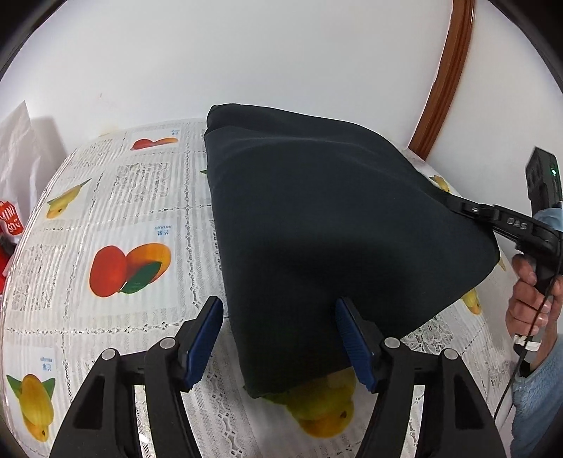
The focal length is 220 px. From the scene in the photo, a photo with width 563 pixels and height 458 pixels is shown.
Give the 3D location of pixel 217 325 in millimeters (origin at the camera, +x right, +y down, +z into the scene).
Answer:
(-31, 42, 103)

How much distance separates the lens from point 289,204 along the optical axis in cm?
14.3

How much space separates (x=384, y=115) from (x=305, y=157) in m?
0.513

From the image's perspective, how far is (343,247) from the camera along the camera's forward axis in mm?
127

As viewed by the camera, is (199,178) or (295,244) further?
(199,178)

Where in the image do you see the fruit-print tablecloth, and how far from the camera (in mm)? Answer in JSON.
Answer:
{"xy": [116, 197], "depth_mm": 199}

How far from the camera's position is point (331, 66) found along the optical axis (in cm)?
35.5

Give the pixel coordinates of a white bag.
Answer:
(18, 148)

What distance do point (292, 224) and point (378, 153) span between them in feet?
0.574

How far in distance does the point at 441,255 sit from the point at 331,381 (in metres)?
0.128

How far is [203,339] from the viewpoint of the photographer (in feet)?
0.270

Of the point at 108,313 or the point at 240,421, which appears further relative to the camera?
the point at 108,313

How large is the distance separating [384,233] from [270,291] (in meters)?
0.088

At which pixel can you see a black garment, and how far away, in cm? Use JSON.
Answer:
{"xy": [317, 218], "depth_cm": 13.7}

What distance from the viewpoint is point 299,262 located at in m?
0.120

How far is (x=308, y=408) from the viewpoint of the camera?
0.110 meters

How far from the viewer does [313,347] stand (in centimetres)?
10.2

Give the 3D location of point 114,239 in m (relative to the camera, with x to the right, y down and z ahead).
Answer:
(-0.158, -0.004, 0.165)

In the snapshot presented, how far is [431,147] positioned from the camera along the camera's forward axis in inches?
22.02

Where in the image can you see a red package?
(9, 218)

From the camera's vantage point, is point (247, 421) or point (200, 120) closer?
point (247, 421)
